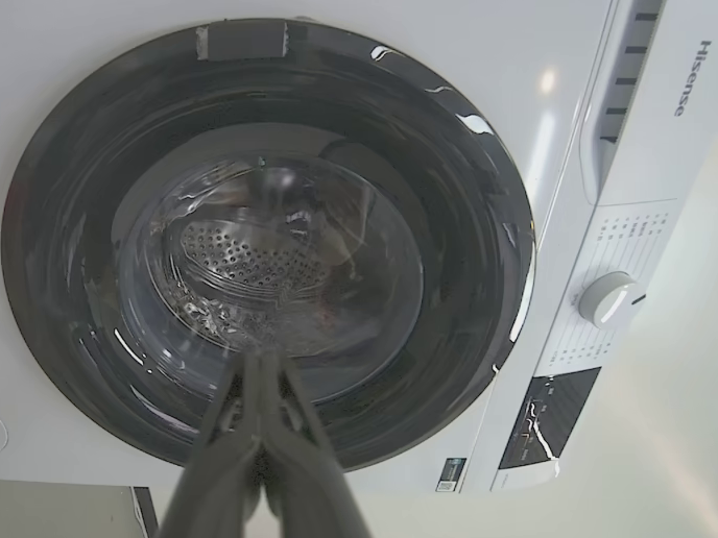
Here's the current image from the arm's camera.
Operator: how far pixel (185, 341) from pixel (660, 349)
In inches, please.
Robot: About 38.0 in.
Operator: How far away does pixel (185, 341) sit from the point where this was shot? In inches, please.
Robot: Estimated at 21.9 in.
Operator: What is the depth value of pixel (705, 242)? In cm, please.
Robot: Estimated at 97.3 cm.
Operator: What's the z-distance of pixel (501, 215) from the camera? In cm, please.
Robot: That's 44.8 cm.
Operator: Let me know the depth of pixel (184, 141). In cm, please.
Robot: It's 40.1 cm away.
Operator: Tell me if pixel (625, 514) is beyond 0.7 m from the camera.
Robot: Yep
